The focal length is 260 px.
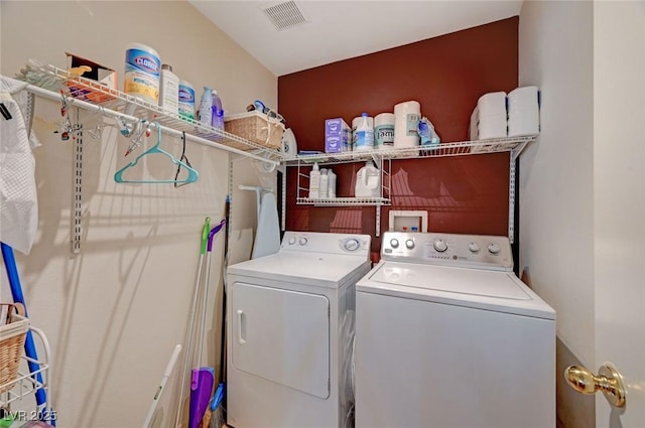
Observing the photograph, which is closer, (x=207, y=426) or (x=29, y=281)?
(x=29, y=281)

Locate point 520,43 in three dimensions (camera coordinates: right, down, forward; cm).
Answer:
(128, -110, 165)

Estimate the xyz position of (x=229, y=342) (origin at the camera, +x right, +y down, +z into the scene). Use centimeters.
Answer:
(-58, 80, 160)

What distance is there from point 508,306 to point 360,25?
6.20 ft

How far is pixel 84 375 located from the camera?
3.56 feet

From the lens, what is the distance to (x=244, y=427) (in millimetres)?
1572

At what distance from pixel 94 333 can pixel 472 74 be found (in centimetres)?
262

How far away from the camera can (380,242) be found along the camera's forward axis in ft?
6.66

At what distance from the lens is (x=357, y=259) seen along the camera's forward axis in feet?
6.15

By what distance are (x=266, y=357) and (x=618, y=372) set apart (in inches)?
55.6

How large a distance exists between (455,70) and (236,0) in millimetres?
1518

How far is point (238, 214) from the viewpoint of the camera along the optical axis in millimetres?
1927

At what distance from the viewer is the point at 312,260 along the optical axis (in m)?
1.87

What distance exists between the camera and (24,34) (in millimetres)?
918

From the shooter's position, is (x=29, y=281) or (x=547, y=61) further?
(x=547, y=61)

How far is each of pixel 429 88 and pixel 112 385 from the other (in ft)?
8.45

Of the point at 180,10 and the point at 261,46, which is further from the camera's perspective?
the point at 261,46

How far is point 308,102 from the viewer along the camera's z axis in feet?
7.61

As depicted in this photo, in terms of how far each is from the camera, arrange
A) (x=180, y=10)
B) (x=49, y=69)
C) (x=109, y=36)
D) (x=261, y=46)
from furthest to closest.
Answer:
(x=261, y=46), (x=180, y=10), (x=109, y=36), (x=49, y=69)

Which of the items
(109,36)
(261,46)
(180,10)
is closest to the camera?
(109,36)

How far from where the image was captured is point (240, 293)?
1.54 m

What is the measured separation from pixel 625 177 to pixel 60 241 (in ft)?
5.57

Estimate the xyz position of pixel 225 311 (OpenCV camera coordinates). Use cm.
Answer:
(-69, 69, 181)
